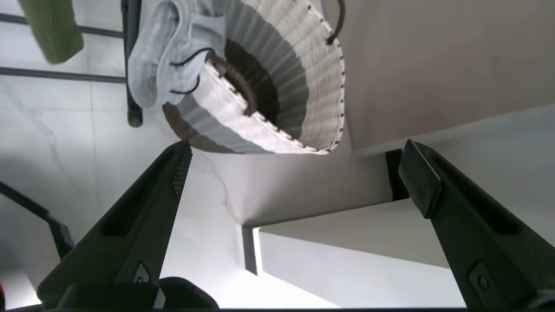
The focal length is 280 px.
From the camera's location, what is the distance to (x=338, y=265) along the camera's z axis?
549 mm

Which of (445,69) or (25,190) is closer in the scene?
(25,190)

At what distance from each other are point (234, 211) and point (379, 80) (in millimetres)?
766

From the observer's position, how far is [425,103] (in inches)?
39.09

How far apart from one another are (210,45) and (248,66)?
43.1 cm

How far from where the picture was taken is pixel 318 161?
116.8 cm

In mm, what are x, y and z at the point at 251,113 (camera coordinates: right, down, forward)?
(-45, -80, 526)

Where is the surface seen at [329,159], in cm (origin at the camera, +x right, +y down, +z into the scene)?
(23.0, 1.3, 120.0)

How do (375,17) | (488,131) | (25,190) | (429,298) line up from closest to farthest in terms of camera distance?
(429,298)
(25,190)
(488,131)
(375,17)

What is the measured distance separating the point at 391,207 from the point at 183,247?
0.742m

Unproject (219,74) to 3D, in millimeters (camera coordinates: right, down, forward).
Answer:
(-98, -146, 498)

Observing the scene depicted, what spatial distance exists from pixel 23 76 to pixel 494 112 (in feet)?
4.362

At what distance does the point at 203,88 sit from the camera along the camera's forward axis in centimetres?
55.1

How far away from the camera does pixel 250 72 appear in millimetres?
918

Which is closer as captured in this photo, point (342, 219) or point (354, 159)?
point (342, 219)

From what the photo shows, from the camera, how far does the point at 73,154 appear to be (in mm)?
759

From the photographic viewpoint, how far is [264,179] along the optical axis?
40.90 inches

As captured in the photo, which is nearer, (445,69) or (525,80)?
(525,80)

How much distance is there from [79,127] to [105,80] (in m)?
0.158

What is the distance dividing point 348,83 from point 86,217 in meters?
1.090

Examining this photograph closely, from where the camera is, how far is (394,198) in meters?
1.369

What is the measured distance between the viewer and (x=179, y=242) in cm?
87.3

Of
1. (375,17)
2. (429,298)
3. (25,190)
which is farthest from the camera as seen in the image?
(375,17)
